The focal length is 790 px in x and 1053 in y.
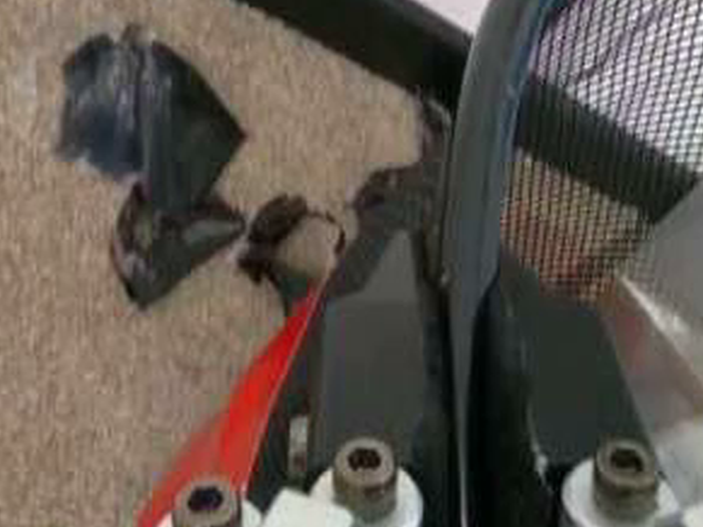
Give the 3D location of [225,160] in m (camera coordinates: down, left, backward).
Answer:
(-0.040, 0.064, -0.410)

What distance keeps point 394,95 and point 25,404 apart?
253 millimetres

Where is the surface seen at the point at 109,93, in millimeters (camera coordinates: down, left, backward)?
(-61, 115, -381)

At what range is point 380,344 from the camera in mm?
112

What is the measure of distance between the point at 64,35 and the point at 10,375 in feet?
0.412

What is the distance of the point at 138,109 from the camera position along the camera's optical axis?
1.269 feet

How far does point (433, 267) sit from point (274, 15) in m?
0.337

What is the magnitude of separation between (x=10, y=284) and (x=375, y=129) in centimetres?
21.6

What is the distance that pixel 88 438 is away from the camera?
1.122 feet

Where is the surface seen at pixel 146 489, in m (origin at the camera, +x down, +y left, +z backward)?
(0.075, 0.090, -0.350)

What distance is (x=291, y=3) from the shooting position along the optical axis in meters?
0.435

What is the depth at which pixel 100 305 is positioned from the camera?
14.12 inches

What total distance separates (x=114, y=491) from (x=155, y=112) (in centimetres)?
13.9

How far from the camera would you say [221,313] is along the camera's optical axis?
1.279 ft

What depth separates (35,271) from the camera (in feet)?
1.138

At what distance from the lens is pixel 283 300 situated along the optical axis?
407 mm

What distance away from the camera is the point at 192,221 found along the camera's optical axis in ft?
1.283
